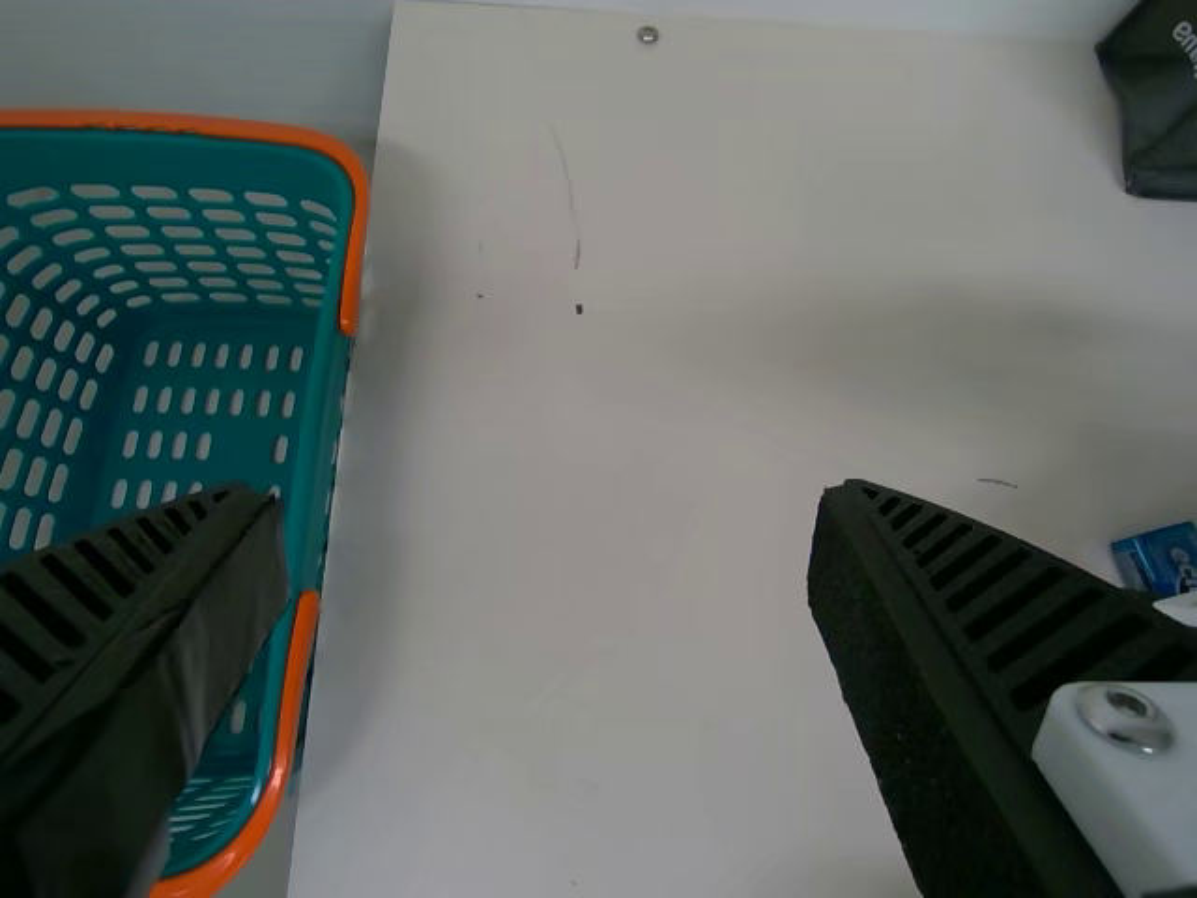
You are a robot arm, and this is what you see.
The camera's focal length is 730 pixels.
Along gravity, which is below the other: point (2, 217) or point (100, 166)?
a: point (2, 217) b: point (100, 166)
a
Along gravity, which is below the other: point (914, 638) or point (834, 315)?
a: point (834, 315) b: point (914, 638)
a
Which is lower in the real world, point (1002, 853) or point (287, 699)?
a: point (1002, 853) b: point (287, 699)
b
